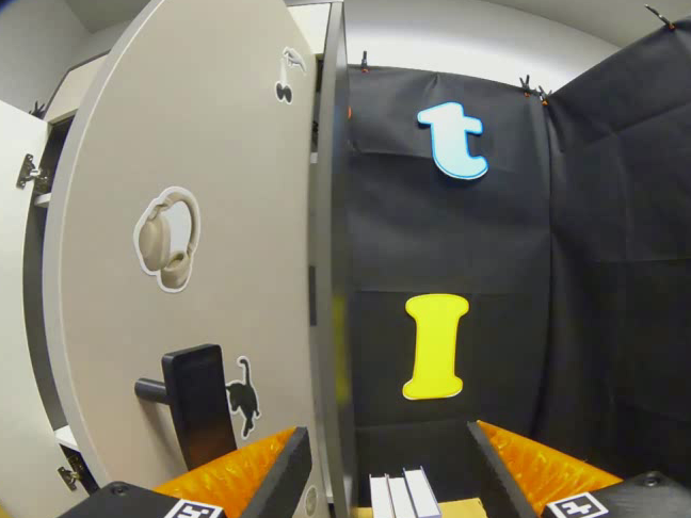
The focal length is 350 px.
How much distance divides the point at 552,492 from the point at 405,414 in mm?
748

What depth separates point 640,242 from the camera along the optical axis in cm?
55.2

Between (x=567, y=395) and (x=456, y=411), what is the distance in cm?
32.5

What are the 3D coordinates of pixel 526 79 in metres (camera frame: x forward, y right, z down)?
(0.972, 0.648, -0.781)

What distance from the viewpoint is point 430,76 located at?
92.8 centimetres

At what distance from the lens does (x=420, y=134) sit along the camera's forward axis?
2.798 feet

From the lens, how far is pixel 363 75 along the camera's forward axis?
90.9 cm

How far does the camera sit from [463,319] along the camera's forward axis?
0.780 metres

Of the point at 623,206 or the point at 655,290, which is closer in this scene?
the point at 655,290

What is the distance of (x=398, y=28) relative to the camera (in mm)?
987

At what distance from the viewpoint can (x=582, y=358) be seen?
691 millimetres

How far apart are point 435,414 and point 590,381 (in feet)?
1.378

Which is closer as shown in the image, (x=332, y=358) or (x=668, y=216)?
(x=332, y=358)

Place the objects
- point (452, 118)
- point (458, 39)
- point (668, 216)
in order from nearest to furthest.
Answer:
1. point (668, 216)
2. point (452, 118)
3. point (458, 39)

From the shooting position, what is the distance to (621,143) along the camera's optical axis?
616 mm

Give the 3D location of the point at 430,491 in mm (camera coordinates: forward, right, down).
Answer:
(408, 124, 420)

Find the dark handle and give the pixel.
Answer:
(197, 401)

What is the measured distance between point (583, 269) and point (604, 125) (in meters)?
0.478
